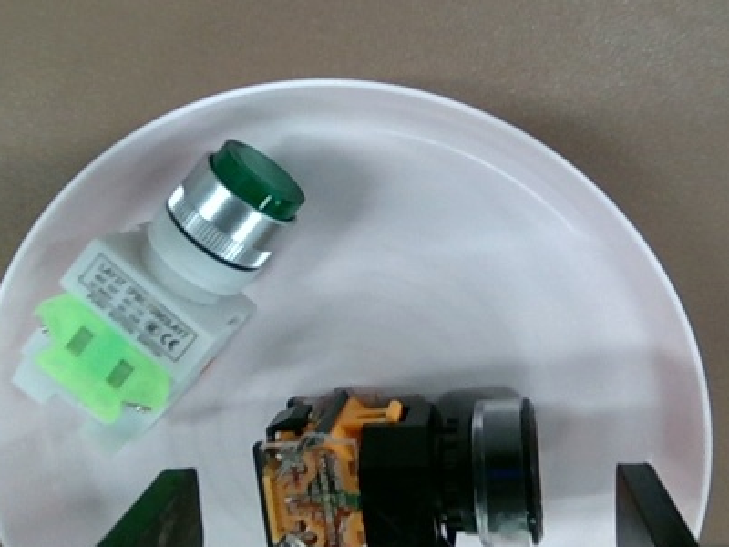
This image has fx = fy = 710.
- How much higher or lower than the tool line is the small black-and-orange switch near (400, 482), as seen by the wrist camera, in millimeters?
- down: 1 millimetre
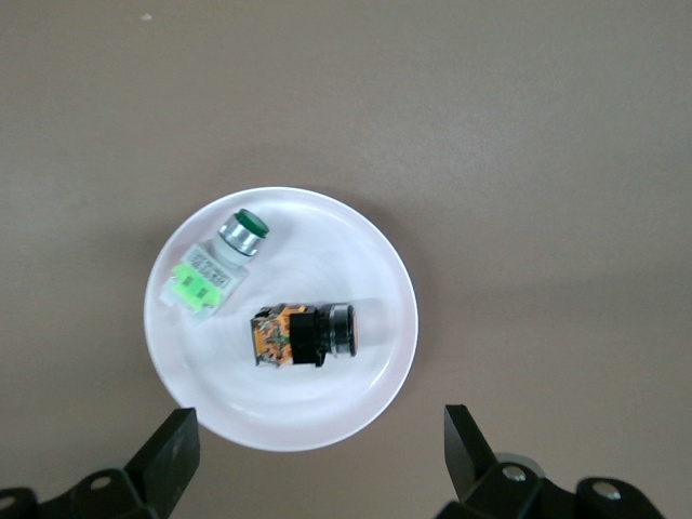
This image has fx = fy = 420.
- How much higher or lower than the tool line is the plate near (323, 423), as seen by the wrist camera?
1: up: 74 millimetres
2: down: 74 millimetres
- 2
